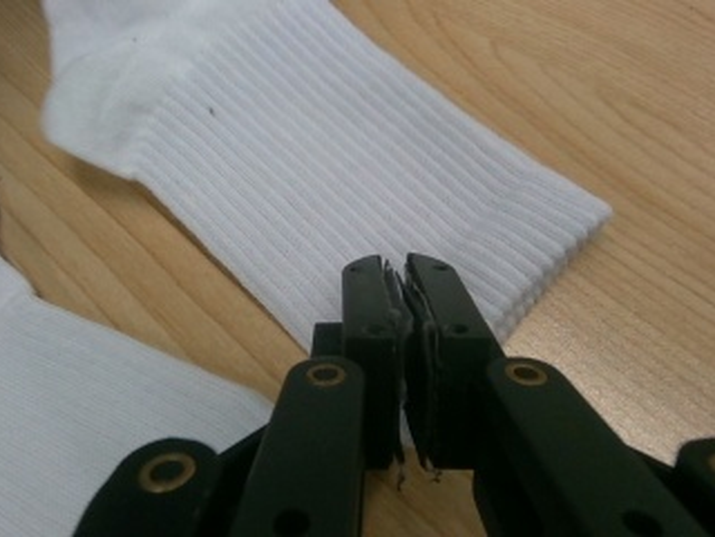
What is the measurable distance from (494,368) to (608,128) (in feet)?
0.291

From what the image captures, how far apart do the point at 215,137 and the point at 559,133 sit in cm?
9.3

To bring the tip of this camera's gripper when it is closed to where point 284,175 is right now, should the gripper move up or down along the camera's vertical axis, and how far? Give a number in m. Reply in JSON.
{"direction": "up", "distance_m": 0.030}

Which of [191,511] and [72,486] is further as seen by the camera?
[72,486]

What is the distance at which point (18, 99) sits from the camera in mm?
170

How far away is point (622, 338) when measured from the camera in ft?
0.352

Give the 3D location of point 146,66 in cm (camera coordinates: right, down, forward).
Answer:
(-6.8, -6.5, 15.5)

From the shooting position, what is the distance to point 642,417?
0.331 feet

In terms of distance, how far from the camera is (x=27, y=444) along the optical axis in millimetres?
115

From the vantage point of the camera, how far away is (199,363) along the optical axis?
12.1 centimetres

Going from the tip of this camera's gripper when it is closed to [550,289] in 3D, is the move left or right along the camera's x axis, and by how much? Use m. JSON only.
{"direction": "right", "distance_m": 0.033}

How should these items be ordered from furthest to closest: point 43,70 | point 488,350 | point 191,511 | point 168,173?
point 43,70
point 168,173
point 488,350
point 191,511

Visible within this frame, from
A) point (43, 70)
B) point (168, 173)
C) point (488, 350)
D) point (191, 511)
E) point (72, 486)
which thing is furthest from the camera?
point (43, 70)

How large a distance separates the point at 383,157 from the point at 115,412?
0.089m

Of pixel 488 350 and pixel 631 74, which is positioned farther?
pixel 631 74

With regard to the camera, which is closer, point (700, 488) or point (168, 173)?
point (700, 488)

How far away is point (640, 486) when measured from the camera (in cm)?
5.0

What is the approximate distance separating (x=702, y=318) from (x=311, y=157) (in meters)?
0.097

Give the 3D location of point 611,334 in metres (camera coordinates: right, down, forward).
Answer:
(0.056, 0.015, 0.108)

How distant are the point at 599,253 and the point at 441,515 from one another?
2.68 inches

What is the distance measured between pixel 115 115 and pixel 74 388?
0.267 ft

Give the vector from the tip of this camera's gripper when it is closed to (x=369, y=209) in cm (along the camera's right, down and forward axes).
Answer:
(-0.5, -2.0, -0.1)

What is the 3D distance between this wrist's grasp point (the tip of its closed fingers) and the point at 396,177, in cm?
2.8

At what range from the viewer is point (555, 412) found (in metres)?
0.062

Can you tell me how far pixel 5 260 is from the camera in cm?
14.4

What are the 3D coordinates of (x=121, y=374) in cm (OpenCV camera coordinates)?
(-5.8, 2.6, 11.8)

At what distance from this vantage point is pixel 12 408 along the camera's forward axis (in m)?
0.119
